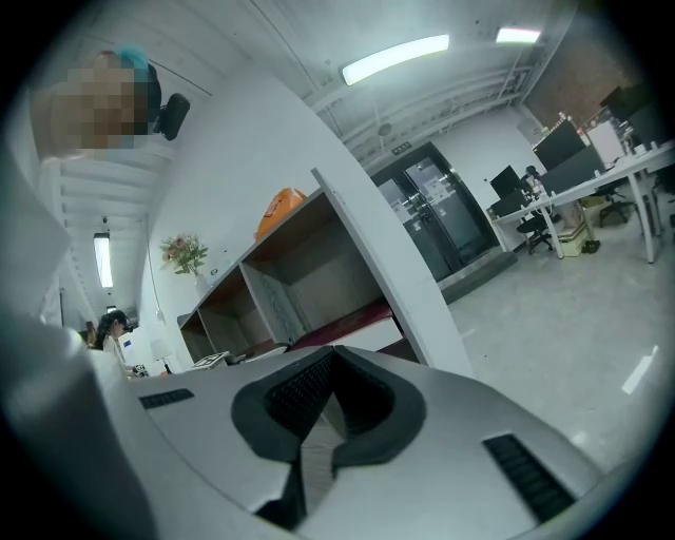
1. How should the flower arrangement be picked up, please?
Please hold it gently by its vase and keep it upright, so that the blooms aren't crushed.
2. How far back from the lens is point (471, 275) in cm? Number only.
229.6
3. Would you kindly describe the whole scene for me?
This is a wide, fisheye view of a bright room, with a grey and black gripper in the foreground. A tilted-looking shelving unit stands by a white wall, with flowers and an orange object on top. Further back there are dark double doors, desks with monitors, and a few people, one of whom has a blurred face.
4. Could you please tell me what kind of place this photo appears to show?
It appears to be an indoor office with white walls and a pale, shiny floor.
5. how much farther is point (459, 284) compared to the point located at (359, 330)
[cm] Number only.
216.6
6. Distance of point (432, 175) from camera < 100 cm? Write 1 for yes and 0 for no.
0
